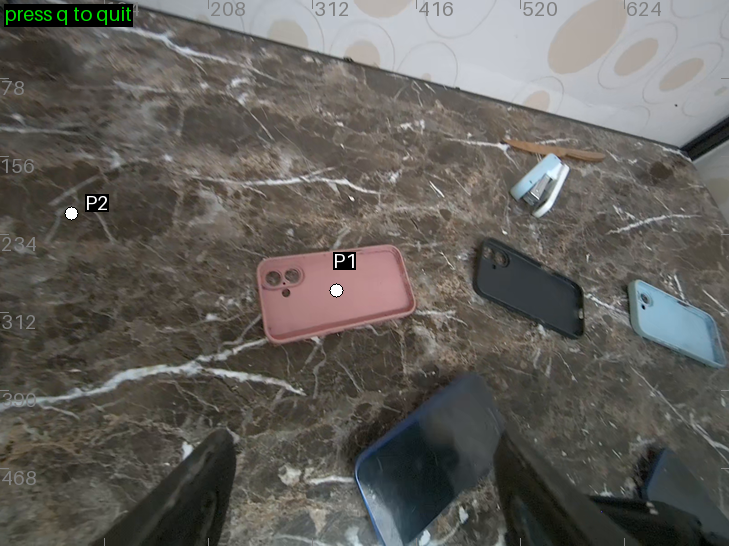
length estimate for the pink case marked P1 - 6.0 in
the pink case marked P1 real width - 3.0 in
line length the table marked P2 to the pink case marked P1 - 9.2 in
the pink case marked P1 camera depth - 11.9 in
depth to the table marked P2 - 10.3 in
